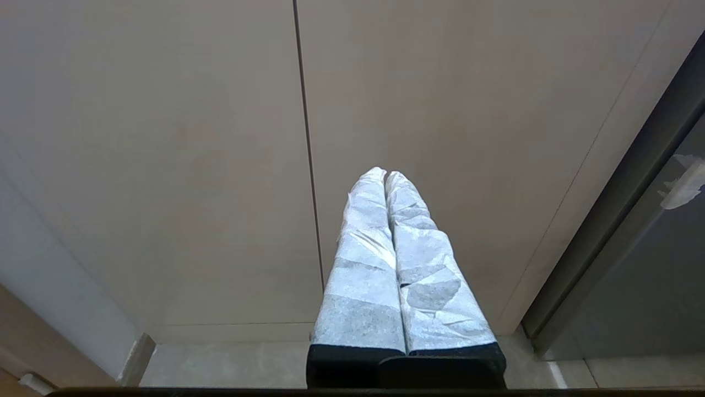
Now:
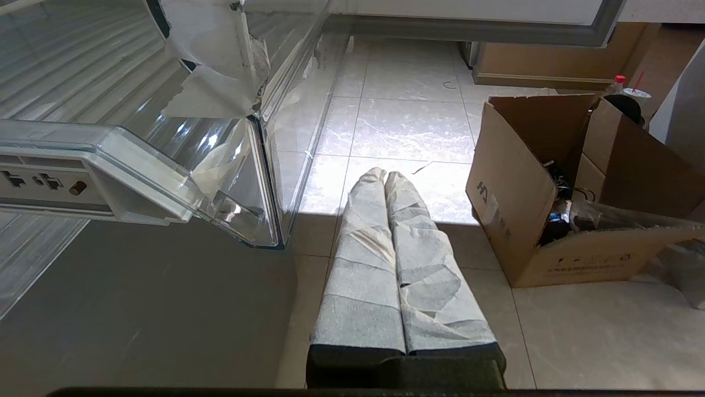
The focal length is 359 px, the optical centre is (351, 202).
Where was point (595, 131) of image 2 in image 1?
out of view
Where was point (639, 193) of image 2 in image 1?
out of view
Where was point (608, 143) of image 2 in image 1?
out of view
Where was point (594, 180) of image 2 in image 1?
out of view
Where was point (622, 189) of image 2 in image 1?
out of view
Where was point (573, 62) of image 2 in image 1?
out of view
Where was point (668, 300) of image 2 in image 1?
out of view
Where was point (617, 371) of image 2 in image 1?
out of view
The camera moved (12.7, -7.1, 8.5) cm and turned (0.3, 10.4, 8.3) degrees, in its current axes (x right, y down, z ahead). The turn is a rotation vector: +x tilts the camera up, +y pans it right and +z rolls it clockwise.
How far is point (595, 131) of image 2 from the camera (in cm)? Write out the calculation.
In image 1: out of view, so can't triangulate
Estimated depth ≈ 119.2 cm
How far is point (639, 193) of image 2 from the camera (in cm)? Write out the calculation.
In image 1: out of view, so can't triangulate
Estimated depth ≈ 104.9 cm
